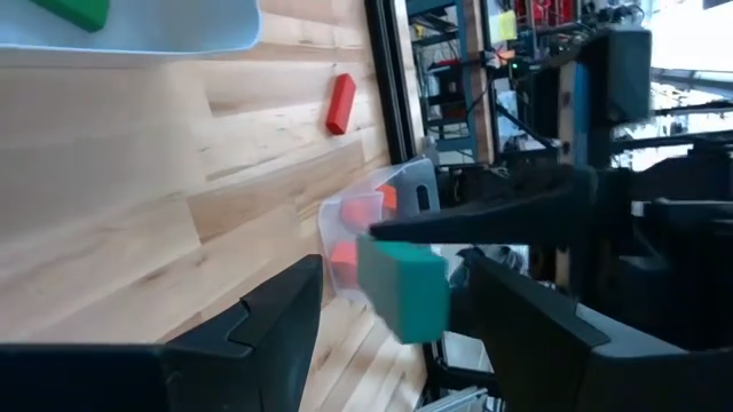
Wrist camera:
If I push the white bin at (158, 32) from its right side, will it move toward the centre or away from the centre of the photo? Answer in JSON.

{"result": "away from the centre"}

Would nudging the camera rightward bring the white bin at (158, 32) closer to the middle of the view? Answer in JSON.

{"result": "no"}

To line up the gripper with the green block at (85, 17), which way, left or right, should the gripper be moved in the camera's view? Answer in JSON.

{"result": "left"}

